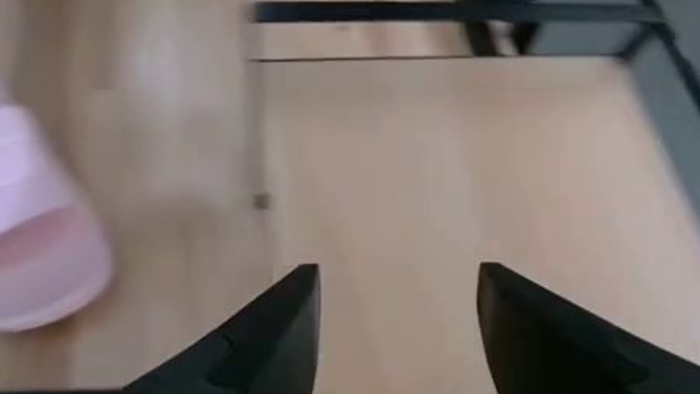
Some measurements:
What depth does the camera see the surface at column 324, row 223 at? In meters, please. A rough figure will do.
around 0.21 m
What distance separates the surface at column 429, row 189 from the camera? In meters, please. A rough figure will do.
around 0.22 m
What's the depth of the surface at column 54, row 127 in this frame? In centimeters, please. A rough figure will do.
around 37 cm
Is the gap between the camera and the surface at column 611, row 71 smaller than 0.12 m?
no
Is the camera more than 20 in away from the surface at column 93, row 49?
no
